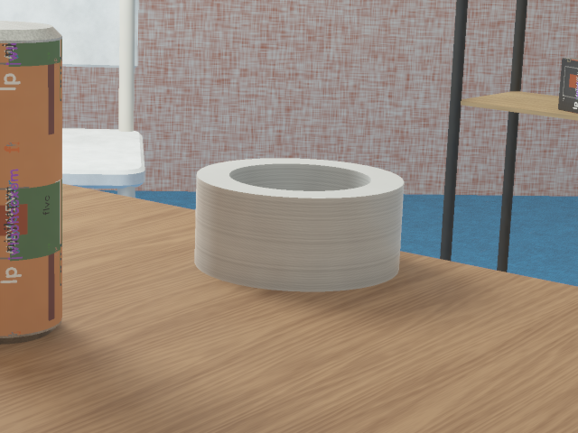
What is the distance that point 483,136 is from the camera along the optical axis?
4.329 meters

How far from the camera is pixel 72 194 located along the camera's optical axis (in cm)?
88.1

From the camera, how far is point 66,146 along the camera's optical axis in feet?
7.627

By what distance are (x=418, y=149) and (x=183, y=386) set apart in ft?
12.529

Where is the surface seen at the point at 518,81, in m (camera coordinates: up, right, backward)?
(0.210, 0.357, -2.089)

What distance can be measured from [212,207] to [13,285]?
0.147m

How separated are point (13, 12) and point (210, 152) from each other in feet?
5.968

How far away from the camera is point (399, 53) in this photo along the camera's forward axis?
13.900 ft

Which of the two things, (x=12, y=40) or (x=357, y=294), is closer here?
(x=12, y=40)

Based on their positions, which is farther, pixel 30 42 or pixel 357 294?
pixel 357 294

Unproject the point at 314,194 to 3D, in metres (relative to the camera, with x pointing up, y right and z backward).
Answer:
(0.011, 0.013, -0.672)

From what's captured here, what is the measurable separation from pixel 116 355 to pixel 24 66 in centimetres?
12.6

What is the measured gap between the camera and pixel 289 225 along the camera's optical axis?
26.21 inches

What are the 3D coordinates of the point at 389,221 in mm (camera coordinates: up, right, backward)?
(-3, 52, -691)

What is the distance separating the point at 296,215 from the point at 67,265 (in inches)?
5.10

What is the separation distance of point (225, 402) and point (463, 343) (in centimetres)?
13.4

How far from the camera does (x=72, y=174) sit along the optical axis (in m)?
2.119

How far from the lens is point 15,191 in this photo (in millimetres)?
558

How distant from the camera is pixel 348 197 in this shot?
2.194 feet

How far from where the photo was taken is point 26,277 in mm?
569

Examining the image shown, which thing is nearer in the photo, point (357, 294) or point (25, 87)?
point (25, 87)
